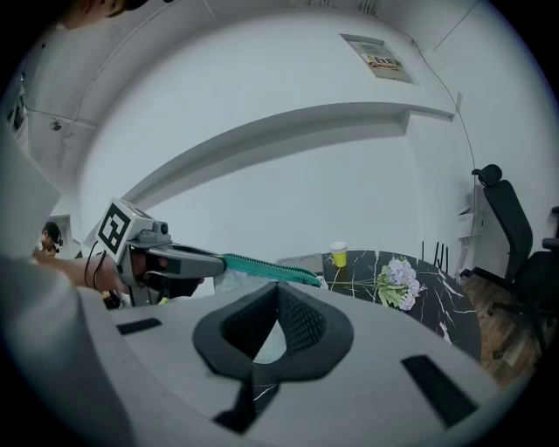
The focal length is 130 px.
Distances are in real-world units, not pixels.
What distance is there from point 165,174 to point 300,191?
90.7 cm

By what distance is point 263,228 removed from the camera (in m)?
0.74

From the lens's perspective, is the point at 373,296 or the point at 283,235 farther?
the point at 283,235

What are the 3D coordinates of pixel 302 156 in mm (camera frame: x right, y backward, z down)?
(132, -692, -351)

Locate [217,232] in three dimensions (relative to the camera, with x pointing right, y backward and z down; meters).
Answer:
(-0.379, -0.771, 0.084)

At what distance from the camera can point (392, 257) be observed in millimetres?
468

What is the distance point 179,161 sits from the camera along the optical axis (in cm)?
65.2

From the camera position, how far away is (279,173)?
710 millimetres

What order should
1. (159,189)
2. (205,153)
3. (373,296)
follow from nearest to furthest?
(373,296), (205,153), (159,189)

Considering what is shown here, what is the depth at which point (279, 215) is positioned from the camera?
730mm

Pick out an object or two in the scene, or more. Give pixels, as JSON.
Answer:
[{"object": "zipper", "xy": [261, 267]}]

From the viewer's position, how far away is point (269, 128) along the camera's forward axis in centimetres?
63.8

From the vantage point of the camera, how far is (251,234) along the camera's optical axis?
2.469 feet

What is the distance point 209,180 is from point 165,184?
1.311 ft

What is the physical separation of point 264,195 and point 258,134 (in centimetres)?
35.2

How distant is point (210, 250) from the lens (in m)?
0.79

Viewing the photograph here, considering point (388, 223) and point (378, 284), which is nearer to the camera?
point (378, 284)

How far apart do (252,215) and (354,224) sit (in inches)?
23.36
